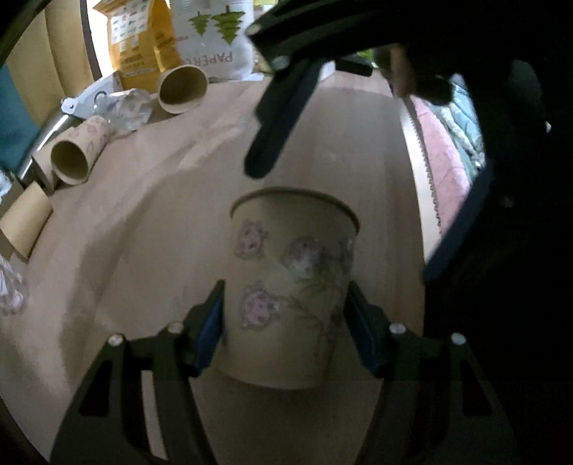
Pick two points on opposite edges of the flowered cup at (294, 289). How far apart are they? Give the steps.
Physical size ≈ 5.5 cm
Opposite edges: (226, 281), (345, 295)
Apparent size = sqrt((345 - 226)^2 + (295 - 281)^2) = 120 px
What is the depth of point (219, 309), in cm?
9.4
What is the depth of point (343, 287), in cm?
9.6
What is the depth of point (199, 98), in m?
0.257
